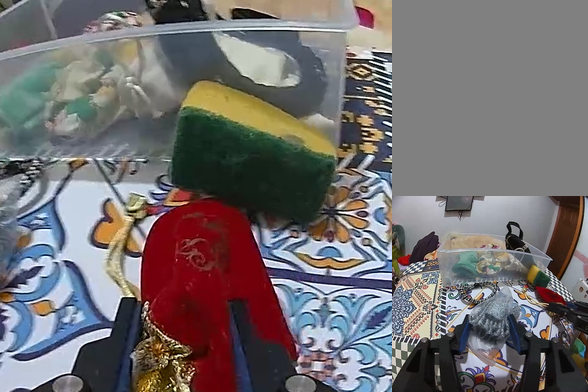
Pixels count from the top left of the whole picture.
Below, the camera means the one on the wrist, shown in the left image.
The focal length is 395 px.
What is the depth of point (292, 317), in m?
0.132
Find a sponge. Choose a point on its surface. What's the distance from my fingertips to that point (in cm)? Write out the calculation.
Where the fingertips would meet: pixel (180, 325), depth ≈ 12.9 cm
Sponge: pixel (254, 158), depth ≈ 14.4 cm
Ahead = object depth − fingertip depth = 14.4 − 12.9 = 1.5 cm
Right of the fingertips ≈ 2.7 cm
Down from the fingertips ≈ -5.8 cm
Straight-line distance = √(ahead² + right² + down²) = √(1.5² + 2.7² + (-5.8)²) = 6.6 cm
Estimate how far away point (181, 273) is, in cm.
11.3
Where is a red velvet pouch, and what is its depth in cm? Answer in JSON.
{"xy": [203, 279], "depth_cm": 11.1}
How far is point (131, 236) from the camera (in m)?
0.173
